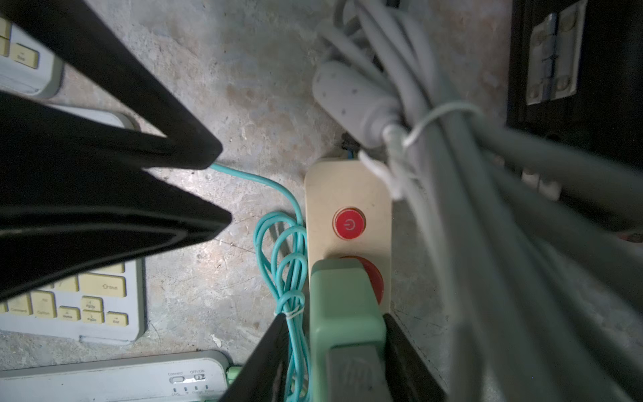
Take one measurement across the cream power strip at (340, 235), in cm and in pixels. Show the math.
Actual span ≈ 4.6 cm
Edges: (307, 235), (391, 235)
Span in pixels = 391 − 307 = 84 px
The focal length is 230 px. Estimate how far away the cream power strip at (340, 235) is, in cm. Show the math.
Distance = focal length × actual span / span in pixels = 230 × 4.6 / 84 = 12.6 cm
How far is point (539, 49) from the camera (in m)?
0.11
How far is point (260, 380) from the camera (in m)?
0.07
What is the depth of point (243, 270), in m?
0.16
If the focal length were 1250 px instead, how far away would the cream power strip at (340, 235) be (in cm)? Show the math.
Distance = focal length × actual span / span in pixels = 1250 × 4.6 / 84 = 68.5 cm
